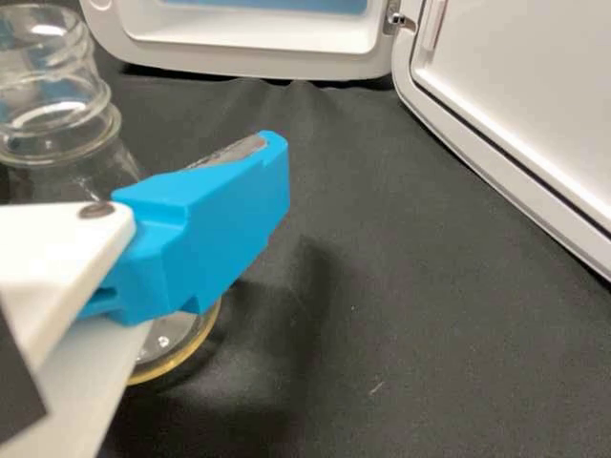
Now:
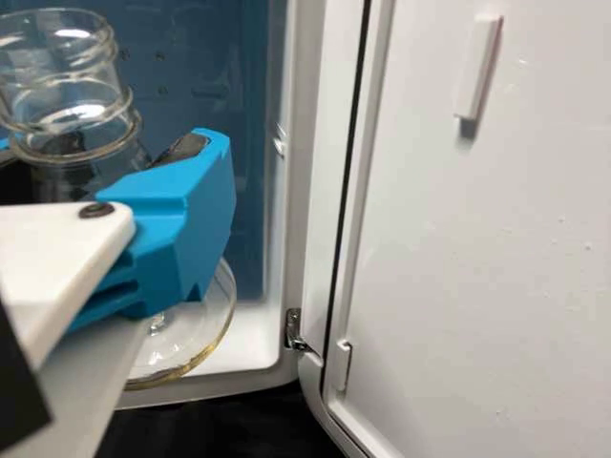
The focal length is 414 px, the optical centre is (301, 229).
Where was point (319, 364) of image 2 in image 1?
[413, 32]
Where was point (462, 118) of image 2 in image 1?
out of view
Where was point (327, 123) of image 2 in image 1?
out of view
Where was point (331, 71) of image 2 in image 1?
out of view
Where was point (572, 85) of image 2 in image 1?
out of view
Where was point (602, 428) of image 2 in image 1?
out of view
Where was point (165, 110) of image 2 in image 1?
out of view
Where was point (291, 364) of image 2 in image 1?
[386, 52]
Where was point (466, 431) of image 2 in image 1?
[539, 28]
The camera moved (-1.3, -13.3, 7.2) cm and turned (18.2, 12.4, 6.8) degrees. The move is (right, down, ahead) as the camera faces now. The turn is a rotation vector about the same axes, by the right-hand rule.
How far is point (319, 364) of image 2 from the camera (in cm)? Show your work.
Same point in image 1: (413, 32)
Lens distortion: small
Corrected for the turn = (413, 32) rotated by (-18.2, -12.4, -6.8) degrees = (301, 174)
Disparity in y = 174 − 364 = -190 px
Pixels from centre = 174 − 229 = -55 px
Depth = (focal length × move down − pixels from centre × move ahead) / disparity = (414 × (-13.3) − (-55) × 7.2) / (-190) = (-5506.2 − (-396)) / (-190) = -5110.2 / (-190) = 26.9 cm
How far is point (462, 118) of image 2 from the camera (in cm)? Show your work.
Same point in image 1: out of view, so can't triangulate
Depth ≈ 16.4 cm
